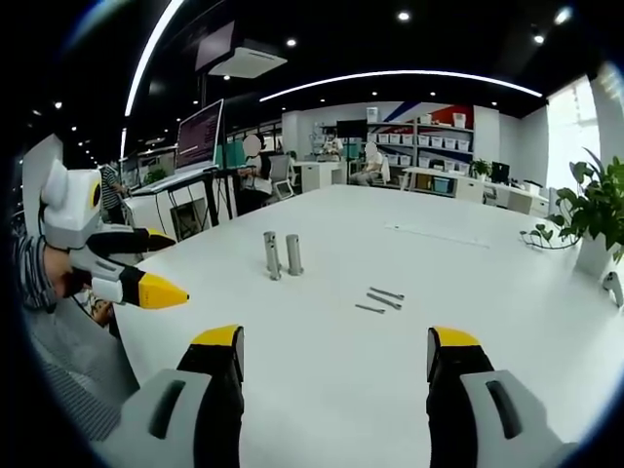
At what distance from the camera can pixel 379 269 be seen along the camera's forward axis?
34.0 cm

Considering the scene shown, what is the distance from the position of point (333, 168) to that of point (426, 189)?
84.08 inches

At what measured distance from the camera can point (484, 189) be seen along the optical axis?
6.719 ft

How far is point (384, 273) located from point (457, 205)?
0.711 meters

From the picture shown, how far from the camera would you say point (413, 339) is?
0.646ft

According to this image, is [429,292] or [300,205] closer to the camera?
[429,292]

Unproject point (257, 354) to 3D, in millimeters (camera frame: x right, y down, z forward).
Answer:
(-70, 122, 186)

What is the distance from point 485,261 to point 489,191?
4.040m

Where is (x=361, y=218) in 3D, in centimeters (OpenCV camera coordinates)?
(10.9, -6.0, 59.8)

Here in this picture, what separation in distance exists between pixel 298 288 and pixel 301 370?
0.460 ft

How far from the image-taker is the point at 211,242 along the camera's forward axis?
0.461 m

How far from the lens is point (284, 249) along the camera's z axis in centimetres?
42.1

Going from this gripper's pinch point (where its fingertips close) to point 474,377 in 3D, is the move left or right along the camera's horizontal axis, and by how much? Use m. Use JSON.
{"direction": "right", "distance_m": 0.074}

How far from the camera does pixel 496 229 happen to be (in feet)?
1.658

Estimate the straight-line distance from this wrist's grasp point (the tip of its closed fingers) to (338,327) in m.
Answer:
0.109

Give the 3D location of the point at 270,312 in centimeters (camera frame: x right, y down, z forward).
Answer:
(-6.9, 9.4, 24.8)

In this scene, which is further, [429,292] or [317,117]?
[317,117]

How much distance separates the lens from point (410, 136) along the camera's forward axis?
4.370m

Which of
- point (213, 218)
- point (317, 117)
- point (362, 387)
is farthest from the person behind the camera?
point (317, 117)

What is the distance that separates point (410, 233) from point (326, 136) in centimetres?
566.2

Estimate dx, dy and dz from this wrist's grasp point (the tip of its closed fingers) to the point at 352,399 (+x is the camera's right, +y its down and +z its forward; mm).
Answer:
(21, 78, 14)

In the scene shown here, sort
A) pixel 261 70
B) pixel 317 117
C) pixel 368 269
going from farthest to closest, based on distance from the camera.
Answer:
pixel 317 117, pixel 261 70, pixel 368 269

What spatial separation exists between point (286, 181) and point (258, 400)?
9.100 feet

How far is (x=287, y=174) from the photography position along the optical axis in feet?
9.233

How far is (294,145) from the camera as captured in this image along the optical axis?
18.903 feet

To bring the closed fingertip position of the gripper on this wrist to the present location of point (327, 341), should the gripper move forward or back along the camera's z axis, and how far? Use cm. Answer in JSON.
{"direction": "forward", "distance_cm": 8.0}
